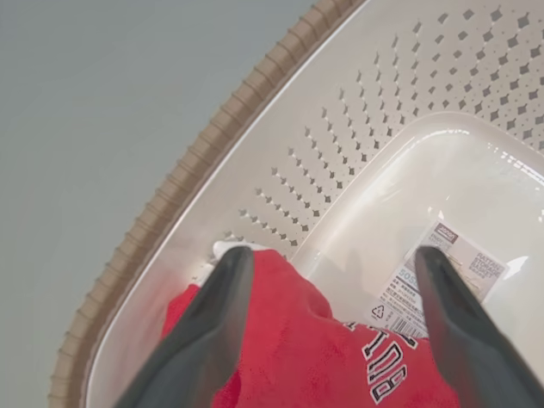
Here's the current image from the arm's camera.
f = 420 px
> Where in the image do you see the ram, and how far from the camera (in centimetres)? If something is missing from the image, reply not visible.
not visible
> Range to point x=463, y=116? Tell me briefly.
It's 26.1 cm away.
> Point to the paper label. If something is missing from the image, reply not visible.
x=477, y=265
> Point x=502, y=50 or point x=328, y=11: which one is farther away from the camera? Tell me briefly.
Point x=502, y=50 lies farther out.
